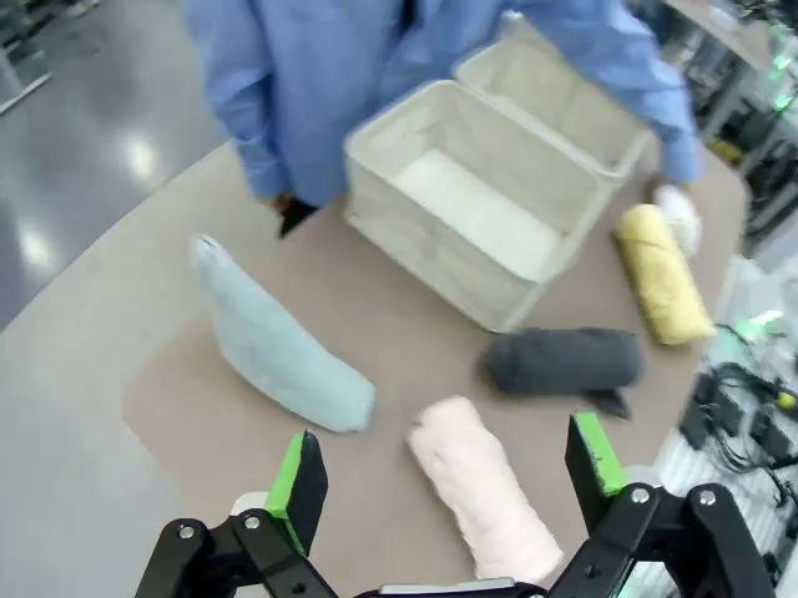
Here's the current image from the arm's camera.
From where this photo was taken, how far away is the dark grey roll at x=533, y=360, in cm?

49.6 cm.

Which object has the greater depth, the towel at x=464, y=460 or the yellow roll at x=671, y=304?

The yellow roll.

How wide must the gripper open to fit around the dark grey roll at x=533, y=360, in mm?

75 mm.

